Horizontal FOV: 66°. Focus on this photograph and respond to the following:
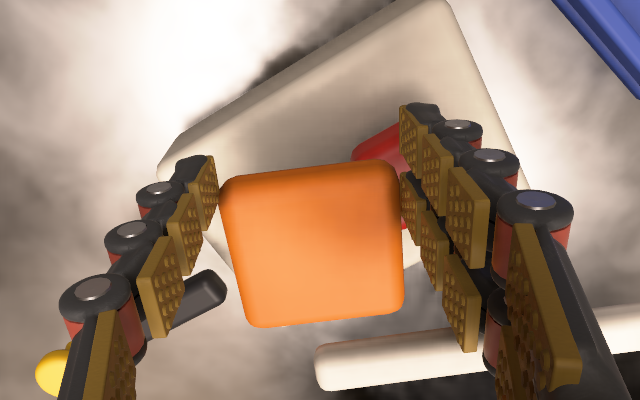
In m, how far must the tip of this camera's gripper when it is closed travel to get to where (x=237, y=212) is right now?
0.031

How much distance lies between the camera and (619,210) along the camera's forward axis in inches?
12.58

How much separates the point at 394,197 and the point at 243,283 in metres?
0.070

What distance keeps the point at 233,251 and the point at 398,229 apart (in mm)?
65

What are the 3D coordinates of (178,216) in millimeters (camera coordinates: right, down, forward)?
(-40, 5, 139)

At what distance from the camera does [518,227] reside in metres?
0.096

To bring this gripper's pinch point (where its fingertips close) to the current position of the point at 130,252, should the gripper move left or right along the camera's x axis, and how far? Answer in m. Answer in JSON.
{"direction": "left", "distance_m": 0.044}

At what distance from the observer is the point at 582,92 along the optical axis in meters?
0.284

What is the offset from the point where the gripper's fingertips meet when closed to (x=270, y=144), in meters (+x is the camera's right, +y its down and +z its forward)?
(-0.020, -0.023, 0.064)

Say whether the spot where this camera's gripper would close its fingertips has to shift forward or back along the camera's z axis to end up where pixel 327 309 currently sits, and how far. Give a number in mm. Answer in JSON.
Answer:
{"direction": "forward", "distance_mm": 36}

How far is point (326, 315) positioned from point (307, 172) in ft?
0.207

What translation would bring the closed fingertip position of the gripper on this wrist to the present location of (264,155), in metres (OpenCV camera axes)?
(-0.023, -0.018, 0.066)

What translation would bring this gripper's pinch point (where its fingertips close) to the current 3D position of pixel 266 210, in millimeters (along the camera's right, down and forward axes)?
(-16, 7, 13)

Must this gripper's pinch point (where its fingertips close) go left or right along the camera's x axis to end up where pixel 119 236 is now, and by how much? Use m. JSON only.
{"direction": "left", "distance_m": 0.049}

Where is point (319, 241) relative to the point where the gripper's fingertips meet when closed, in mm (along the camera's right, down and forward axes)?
(3, 19, 20)

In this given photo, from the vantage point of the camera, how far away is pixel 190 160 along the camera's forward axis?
0.570ft

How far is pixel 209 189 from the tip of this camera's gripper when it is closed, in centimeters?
3.5

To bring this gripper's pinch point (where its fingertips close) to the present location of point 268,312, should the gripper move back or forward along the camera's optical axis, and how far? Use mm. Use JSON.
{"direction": "forward", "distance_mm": 35}

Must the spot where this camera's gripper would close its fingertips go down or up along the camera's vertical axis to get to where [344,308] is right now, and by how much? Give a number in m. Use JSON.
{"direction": "down", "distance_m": 0.048}

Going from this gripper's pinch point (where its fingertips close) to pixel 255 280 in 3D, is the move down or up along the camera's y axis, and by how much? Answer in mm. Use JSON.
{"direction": "down", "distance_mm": 35}
